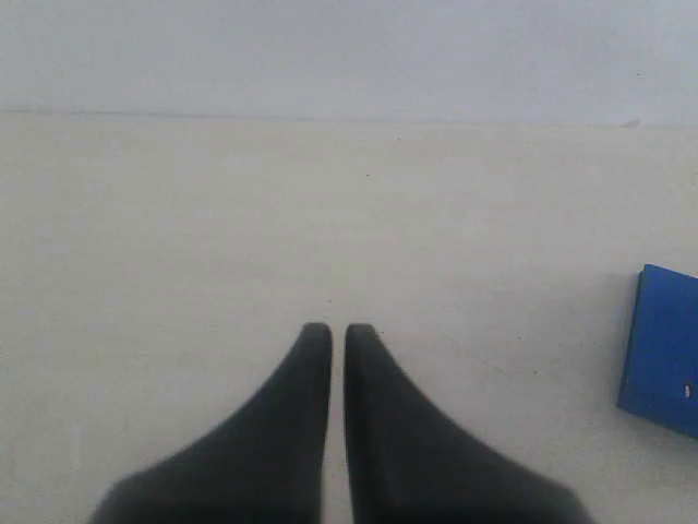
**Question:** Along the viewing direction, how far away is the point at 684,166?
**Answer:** 0.597 metres

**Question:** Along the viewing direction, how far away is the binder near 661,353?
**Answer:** 0.347 metres

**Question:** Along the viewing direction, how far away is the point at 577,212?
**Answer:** 0.516 metres

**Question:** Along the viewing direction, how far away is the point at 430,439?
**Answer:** 0.071 metres

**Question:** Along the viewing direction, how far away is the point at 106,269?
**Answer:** 0.428 metres

